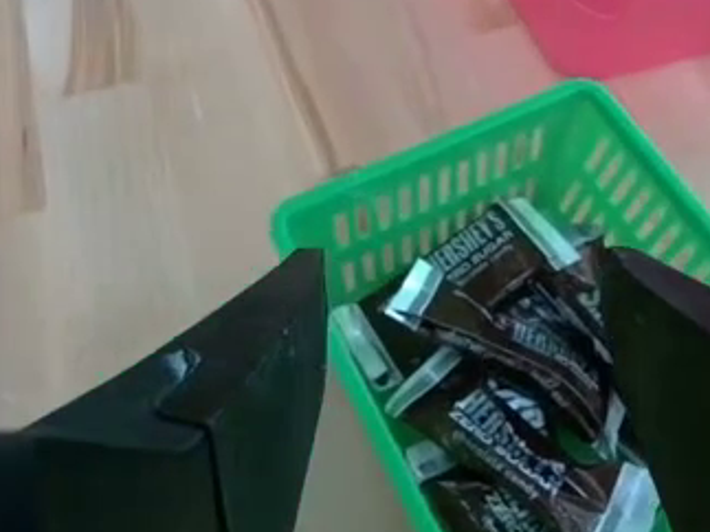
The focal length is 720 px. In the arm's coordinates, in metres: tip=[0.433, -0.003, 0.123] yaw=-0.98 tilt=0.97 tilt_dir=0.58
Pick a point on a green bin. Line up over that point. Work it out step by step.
Green bin: at (379, 216)
Where the gripper would land: (443, 457)
Gap right in the picture: about -0.019 m
Gap up in the picture: about 0.063 m
Picture right, in the arm's axes = (cos(yaw), sin(yaw)) = (cos(-0.98), sin(-0.98)) = (0.557, -0.830)
Picture up, in the arm's axes = (-sin(yaw), cos(yaw)) = (0.830, 0.557)
Move = gap right * picture right + gap up * picture up = -0.019 * (0.557, -0.830) + 0.063 * (0.830, 0.557) = (0.042, 0.051) m
New position = tip + move = (0.433, -0.003) + (0.042, 0.051) = (0.475, 0.048) m
Length of the move = sqrt(0.042^2 + 0.051^2) = 0.066 m
Already lined up (within 0.02 m)? 0.066 >= 0.02, so no
